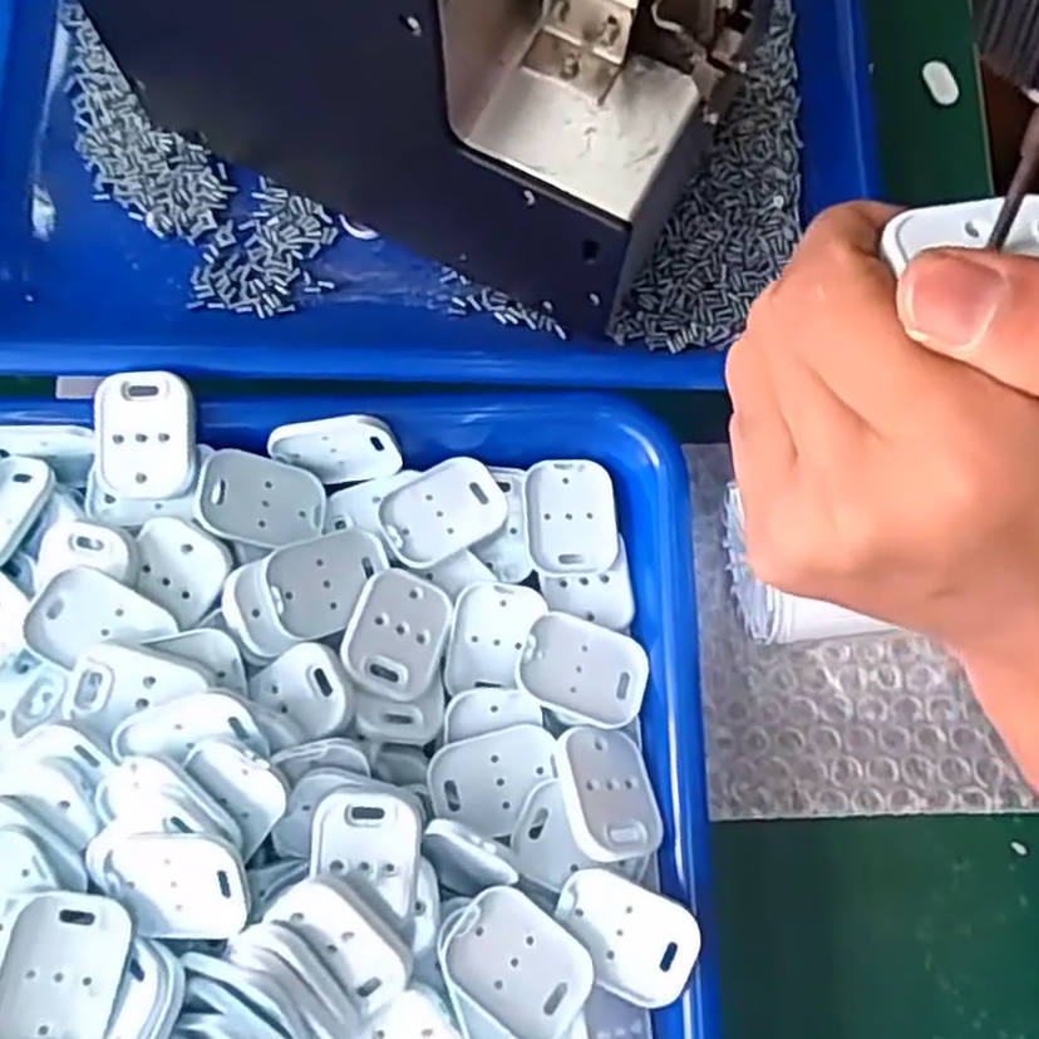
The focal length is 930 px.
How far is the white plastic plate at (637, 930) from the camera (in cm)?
26.0
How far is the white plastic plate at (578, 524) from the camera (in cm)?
30.5
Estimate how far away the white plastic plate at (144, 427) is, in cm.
28.7
